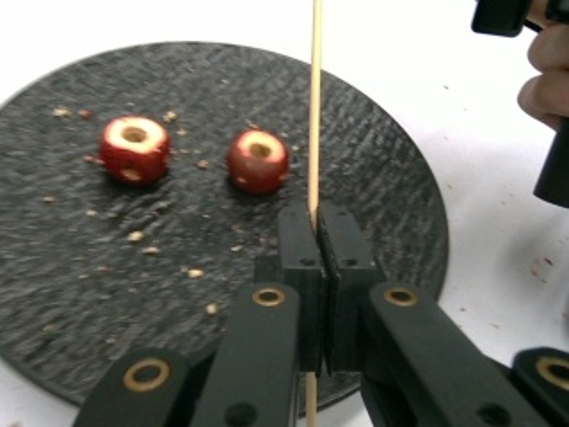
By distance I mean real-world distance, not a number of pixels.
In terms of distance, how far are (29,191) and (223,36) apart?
187 mm

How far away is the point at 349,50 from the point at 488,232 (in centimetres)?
17.9

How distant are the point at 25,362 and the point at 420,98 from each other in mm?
274

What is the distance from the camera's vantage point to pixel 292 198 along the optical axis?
18.6 cm

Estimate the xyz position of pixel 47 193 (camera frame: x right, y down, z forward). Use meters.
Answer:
(-0.098, -0.008, 0.155)

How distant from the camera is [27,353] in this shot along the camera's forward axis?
0.111 m

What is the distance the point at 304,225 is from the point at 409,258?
0.281ft

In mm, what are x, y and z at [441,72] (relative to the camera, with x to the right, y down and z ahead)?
(125, -113, 310)

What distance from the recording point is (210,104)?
0.215m

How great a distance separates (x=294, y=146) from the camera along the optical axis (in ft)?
0.682

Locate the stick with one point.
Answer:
(315, 107)

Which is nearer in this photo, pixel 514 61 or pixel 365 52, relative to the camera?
pixel 365 52

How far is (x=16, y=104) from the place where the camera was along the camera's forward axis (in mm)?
173

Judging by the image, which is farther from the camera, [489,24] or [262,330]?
[489,24]

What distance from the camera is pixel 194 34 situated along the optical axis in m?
0.277

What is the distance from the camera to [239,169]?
0.175 m

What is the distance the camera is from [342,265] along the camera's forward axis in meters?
0.077

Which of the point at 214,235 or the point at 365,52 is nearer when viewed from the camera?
the point at 214,235
